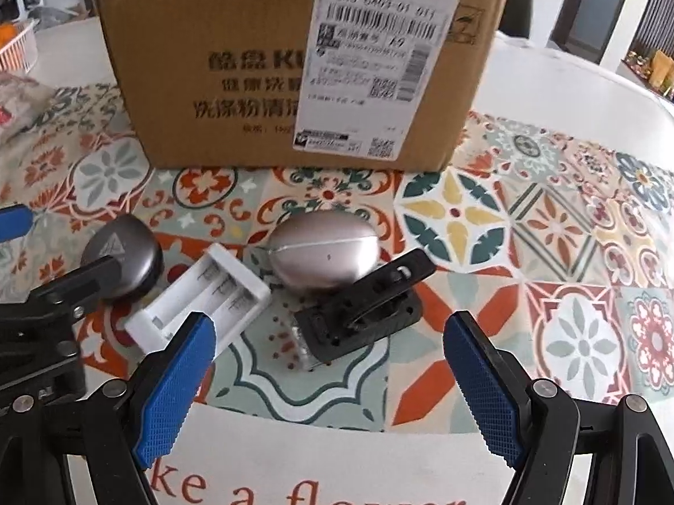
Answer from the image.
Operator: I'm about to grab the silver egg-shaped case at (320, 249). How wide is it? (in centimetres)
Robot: 6.2
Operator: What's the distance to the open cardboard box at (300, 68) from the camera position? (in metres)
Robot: 0.191
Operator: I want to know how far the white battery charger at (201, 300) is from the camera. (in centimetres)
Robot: 18.7
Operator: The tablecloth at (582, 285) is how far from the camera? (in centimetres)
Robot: 21.0
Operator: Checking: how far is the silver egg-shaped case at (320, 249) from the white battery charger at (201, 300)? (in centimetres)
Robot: 7.4
